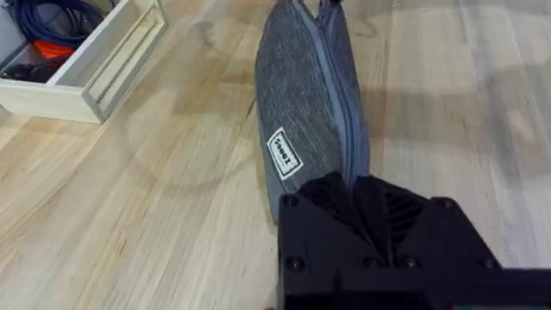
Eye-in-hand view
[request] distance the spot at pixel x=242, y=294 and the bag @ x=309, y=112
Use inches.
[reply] Looks like 5.4 inches.
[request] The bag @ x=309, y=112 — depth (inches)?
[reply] Estimated at 8.6 inches.
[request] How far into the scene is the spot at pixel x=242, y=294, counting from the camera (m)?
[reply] That's 0.221 meters.
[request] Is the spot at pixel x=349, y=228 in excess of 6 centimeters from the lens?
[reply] Yes.
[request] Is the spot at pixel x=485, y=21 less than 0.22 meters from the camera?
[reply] No.
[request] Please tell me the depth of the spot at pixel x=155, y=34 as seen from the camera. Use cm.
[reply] That's 40.1 centimeters.
